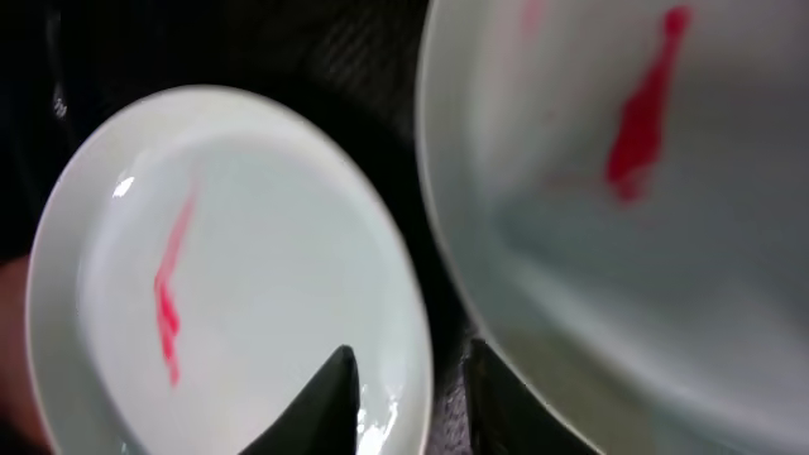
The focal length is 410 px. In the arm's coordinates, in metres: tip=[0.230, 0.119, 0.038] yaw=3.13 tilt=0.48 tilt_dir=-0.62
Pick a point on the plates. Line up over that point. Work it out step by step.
Plates: at (240, 278)
Going straight down, the gripper lands at: (451, 315)
Error right in the picture ≈ -0.082 m
Error up in the picture ≈ 0.004 m
Picture right, in the arm's axes = (cos(yaw), sin(yaw)) = (cos(3.13), sin(3.13)) = (-1.000, 0.012)
Picture up, in the arm's axes = (-sin(yaw), cos(yaw)) = (-0.012, -1.000)
Move = error right · picture right + error up · picture up = -0.082 · (-1.000, 0.012) + 0.004 · (-0.012, -1.000) = (0.082, -0.005) m
Target = tip + move = (0.230, 0.119) + (0.082, -0.005) = (0.312, 0.114) m
Distance to move = √(0.082² + (-0.005)²) = 0.082 m
Already lined up (within 0.02 m)? 0.082 ≥ 0.02, so no
